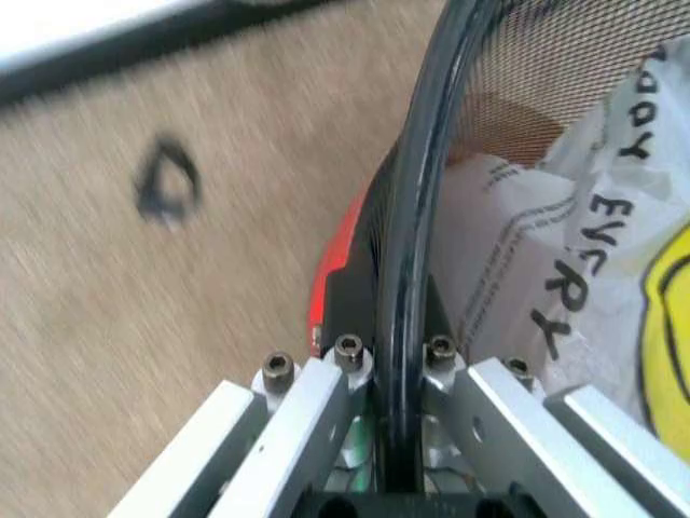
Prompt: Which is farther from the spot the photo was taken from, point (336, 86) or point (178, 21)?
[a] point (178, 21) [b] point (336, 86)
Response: b

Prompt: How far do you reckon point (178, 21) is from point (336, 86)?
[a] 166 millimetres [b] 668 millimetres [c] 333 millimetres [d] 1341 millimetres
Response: a

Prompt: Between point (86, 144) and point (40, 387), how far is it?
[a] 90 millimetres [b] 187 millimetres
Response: b

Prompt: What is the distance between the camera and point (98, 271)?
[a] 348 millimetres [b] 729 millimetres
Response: a

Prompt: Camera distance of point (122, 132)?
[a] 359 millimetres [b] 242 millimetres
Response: a

